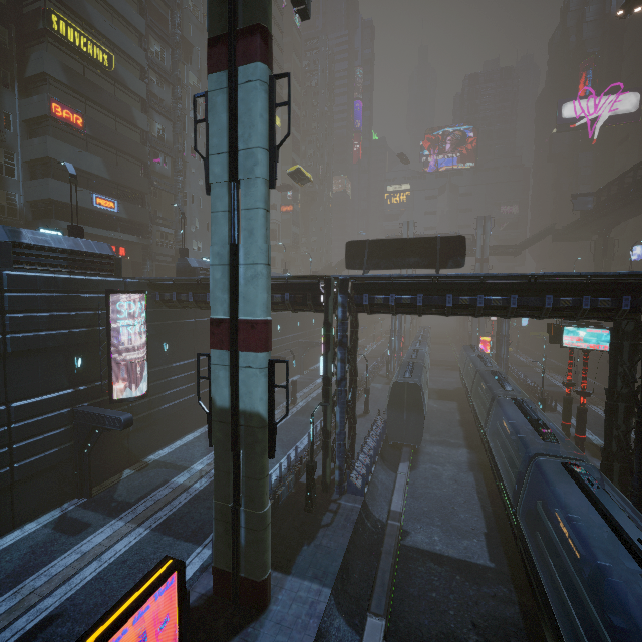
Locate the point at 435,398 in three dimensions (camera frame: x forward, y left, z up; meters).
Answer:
(39.09, -13.99, -9.47)

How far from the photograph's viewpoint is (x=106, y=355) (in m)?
18.9

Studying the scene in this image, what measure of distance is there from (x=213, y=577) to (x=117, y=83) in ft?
126

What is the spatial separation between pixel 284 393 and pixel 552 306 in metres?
28.1

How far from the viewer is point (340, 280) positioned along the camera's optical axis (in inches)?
670

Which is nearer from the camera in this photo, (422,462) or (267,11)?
(267,11)

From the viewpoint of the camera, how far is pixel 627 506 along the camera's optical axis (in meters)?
15.3

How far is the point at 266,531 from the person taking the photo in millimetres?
11094

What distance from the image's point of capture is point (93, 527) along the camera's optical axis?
597 inches

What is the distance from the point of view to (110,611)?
6.15 meters

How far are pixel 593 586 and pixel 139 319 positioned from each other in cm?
2367

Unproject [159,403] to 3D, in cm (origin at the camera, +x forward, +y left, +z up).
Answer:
(2247, 1127, -579)

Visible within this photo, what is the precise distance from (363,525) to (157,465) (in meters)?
13.5

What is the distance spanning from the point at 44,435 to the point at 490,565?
72.3 feet

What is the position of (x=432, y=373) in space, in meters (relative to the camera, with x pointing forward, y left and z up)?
(52.34, -18.24, -8.59)

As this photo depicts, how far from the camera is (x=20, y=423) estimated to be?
586 inches

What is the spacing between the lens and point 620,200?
4103 centimetres

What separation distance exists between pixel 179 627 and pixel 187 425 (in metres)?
19.3

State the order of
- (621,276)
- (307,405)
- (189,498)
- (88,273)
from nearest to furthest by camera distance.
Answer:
(621,276) → (189,498) → (88,273) → (307,405)

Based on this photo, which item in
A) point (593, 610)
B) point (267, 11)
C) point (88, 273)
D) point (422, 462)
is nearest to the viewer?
point (593, 610)

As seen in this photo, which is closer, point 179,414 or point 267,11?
point 267,11

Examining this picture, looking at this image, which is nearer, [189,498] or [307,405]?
[189,498]

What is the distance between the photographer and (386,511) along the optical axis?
1814cm
